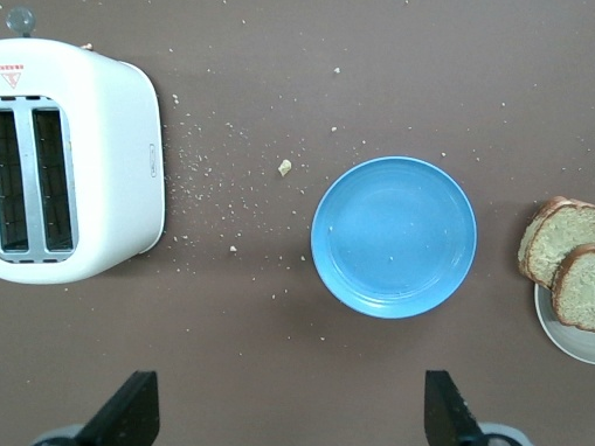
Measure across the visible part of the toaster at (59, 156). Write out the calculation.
True span ≈ 21.2 cm
Endpoints: (48, 40), (72, 280)
Span in the image = √((72 − 48)² + (280 − 40)²) = 241 px
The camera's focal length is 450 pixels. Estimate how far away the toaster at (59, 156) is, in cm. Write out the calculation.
Depth = focal length × true span / span in the image = 450 × 21.2 / 241 = 39.6 cm
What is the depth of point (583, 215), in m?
0.505
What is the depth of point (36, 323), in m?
0.586
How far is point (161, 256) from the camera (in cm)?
57.1
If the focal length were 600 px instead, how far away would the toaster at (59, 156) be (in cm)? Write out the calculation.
Depth = focal length × true span / span in the image = 600 × 21.2 / 241 = 52.8 cm
